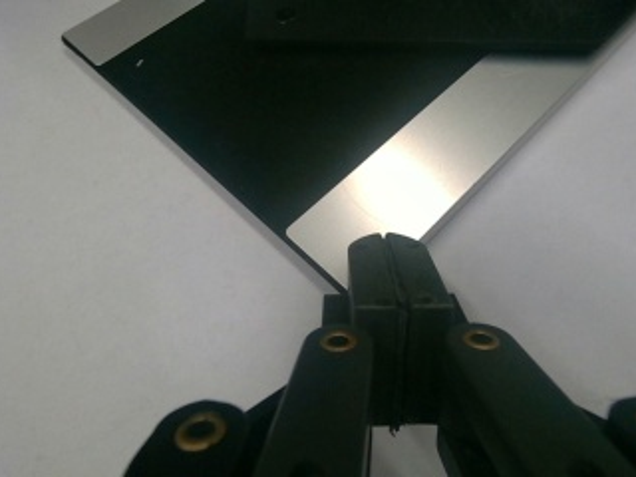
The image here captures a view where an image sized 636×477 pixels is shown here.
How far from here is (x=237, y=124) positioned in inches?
5.72

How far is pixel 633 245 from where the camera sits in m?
0.112

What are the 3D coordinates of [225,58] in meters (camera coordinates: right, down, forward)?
(-0.033, -0.065, 0.158)

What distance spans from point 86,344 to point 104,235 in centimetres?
3.3

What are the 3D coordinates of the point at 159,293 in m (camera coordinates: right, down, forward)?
(-0.043, 0.015, 0.121)

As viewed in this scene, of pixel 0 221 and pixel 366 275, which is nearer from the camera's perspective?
pixel 366 275

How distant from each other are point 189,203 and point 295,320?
5.0 cm

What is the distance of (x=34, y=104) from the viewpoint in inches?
6.39

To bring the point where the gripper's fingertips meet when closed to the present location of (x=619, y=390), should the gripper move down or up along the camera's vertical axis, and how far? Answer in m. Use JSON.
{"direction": "down", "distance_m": 0.029}

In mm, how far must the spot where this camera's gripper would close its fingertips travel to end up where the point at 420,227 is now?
19

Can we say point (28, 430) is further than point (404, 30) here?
No

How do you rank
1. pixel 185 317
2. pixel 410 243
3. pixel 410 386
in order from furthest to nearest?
1. pixel 185 317
2. pixel 410 243
3. pixel 410 386

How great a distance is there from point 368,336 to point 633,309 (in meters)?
0.080

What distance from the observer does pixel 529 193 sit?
0.123 meters

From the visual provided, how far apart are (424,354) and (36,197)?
13.1 cm

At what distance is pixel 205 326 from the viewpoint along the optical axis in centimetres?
11.5

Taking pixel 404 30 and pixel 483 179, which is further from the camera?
pixel 404 30

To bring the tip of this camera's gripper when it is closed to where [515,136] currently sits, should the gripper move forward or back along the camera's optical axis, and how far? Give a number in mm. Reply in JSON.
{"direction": "forward", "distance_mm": 21}

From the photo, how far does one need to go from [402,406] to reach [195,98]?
12.3 centimetres

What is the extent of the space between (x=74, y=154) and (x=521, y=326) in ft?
0.486

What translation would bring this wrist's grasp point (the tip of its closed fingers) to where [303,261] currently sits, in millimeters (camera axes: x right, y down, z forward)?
(-20, 0, 9)

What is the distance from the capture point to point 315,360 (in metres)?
0.065

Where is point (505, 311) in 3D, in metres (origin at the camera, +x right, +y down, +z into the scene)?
(0.048, 0.019, 0.108)

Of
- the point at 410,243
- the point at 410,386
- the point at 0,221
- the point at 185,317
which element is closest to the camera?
the point at 410,386

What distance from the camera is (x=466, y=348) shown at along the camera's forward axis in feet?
0.215

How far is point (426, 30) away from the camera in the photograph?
15.0 centimetres

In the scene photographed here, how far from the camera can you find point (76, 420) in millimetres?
107
